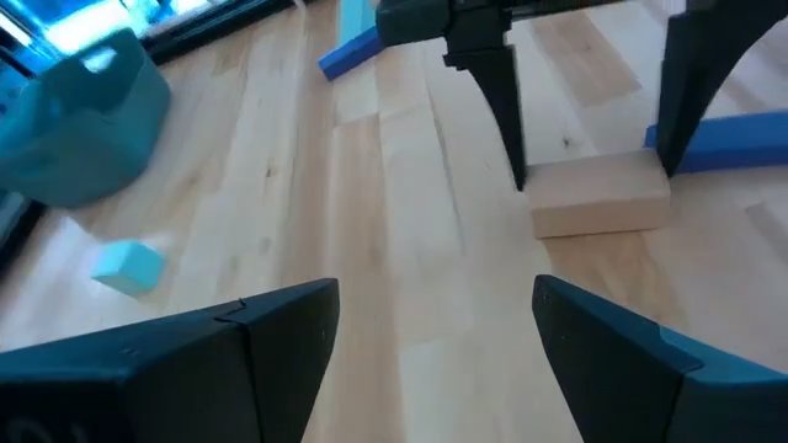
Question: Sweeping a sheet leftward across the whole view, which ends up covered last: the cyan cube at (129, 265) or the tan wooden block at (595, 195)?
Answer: the cyan cube

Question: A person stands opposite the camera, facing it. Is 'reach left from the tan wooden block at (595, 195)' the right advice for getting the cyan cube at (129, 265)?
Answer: no

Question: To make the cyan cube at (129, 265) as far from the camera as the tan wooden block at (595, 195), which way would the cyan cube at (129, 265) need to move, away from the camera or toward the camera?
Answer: toward the camera

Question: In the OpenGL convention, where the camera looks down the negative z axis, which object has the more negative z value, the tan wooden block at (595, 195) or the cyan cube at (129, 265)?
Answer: the cyan cube

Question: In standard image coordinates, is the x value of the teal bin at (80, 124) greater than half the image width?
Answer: no

